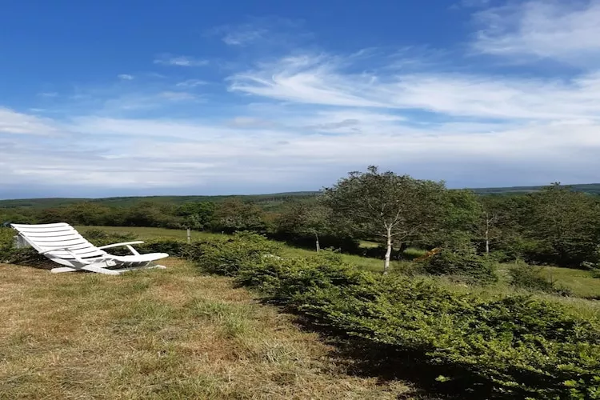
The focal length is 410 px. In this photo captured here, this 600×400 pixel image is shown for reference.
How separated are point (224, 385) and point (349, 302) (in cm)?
178

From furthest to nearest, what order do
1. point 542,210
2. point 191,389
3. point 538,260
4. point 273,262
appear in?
point 542,210
point 538,260
point 273,262
point 191,389

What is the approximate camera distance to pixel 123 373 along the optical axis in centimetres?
309

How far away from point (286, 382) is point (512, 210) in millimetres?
43050

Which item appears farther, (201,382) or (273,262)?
(273,262)

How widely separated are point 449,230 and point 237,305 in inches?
1096

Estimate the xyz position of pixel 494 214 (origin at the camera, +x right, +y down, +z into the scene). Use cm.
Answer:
(1721, 131, 3641)

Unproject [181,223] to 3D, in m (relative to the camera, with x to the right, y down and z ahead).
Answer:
(-10.53, 2.09, 36.53)

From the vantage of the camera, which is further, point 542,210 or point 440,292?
point 542,210

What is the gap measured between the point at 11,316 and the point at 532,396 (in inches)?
205

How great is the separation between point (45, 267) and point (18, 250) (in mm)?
1102

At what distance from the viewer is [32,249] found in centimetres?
901

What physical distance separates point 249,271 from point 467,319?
3.60 meters

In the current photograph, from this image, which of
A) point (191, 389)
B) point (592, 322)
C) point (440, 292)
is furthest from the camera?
point (440, 292)

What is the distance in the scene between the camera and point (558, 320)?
3469 mm

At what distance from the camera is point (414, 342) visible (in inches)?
121

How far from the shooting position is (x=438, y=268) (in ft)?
47.6

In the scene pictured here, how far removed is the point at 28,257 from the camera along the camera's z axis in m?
9.16

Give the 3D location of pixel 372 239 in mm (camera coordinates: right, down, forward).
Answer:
(5950, 3255, 33875)

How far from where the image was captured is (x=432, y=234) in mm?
27109

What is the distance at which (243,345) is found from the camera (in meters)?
3.69

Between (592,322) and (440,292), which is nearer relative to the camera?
(592,322)

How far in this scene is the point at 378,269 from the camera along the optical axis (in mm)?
21031
